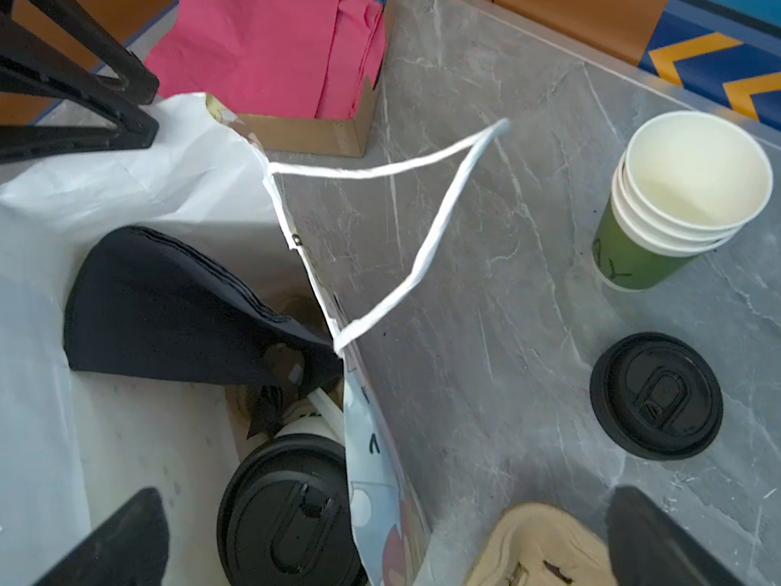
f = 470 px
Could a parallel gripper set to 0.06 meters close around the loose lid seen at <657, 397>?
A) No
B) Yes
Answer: A) No
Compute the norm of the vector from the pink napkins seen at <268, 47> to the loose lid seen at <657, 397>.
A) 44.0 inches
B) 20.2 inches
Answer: B) 20.2 inches
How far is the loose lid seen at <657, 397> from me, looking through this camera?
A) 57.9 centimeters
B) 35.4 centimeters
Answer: B) 35.4 centimeters
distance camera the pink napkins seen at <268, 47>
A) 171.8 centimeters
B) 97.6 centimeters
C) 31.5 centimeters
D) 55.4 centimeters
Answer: D) 55.4 centimeters
